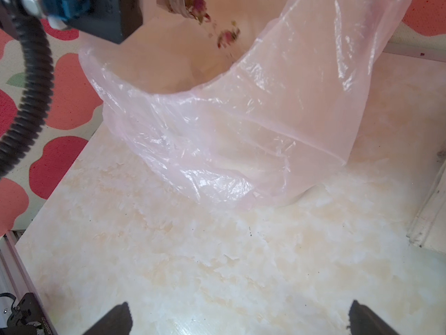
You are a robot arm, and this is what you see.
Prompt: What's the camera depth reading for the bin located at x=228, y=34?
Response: 312 millimeters

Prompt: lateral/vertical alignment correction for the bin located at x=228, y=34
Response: 16 millimeters to the left, 122 millimeters up

